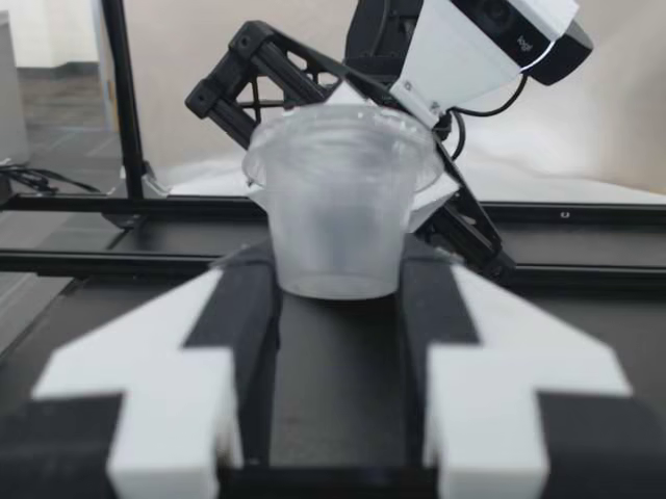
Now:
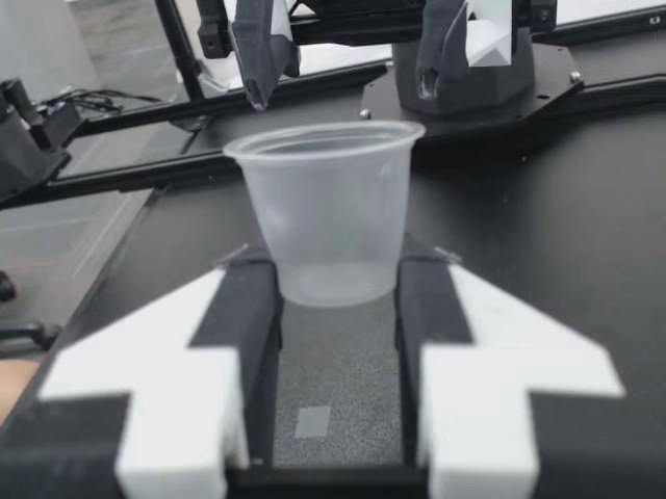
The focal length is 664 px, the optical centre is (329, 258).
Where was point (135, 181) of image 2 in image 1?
[56, 267]
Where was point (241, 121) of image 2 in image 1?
[174, 227]
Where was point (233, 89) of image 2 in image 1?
[173, 195]
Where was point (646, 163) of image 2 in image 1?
hidden
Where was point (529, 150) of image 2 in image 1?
hidden
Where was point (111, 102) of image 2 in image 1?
[47, 182]
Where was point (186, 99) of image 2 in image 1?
[125, 195]
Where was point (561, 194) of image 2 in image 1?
hidden
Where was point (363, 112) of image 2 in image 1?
hidden
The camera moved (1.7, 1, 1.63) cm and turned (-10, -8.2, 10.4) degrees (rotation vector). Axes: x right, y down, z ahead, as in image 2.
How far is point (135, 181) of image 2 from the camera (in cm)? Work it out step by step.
Same point in image 1: (56, 267)
Lens distortion: small
With the camera's turn undone = (56, 267) rotated by (10, 8.2, -10.4) degrees = (155, 192)
Disparity in x = 155 - 135 = 20 px
Pixels from centre = 155 - 329 = -174 px
Depth = (focal length * move right - pixels from centre * move ahead) / disparity = (664 * 1.7 - (-174) * 1.63) / 20 = (1128.8 - (-283.62)) / 20 = 1412.42 / 20 = 70.6 cm
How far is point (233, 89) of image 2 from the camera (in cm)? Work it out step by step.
Same point in image 1: (173, 195)
Lens distortion: small
With the camera's turn undone = (173, 195) rotated by (10, 8.2, -10.4) degrees = (248, 100)
Disparity in x = 248 - 233 = 15 px
Pixels from centre = 248 - 329 = -81 px
Depth = (focal length * move right - pixels from centre * move ahead) / disparity = (664 * 1.7 - (-81) * 1.63) / 15 = (1128.8 - (-132.03)) / 15 = 1260.83 / 15 = 84.1 cm
